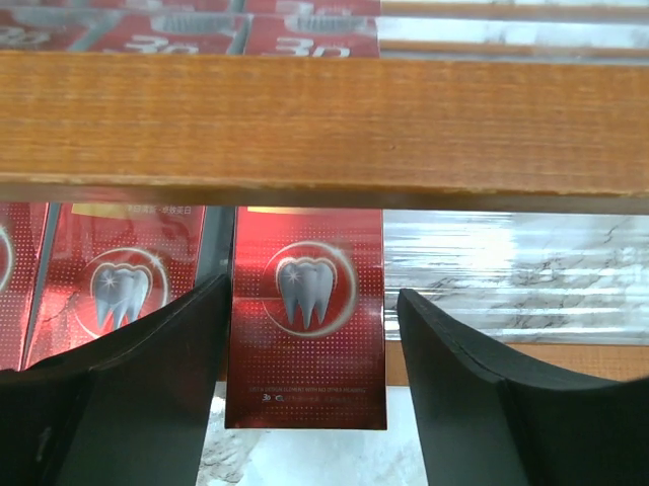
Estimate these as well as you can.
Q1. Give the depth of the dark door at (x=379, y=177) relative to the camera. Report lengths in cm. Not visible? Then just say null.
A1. null

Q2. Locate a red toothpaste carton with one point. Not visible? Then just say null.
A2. (x=307, y=354)

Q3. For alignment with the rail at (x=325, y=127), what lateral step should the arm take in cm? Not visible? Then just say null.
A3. right: 0.6 centimeters

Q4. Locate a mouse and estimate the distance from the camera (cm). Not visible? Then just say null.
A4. null

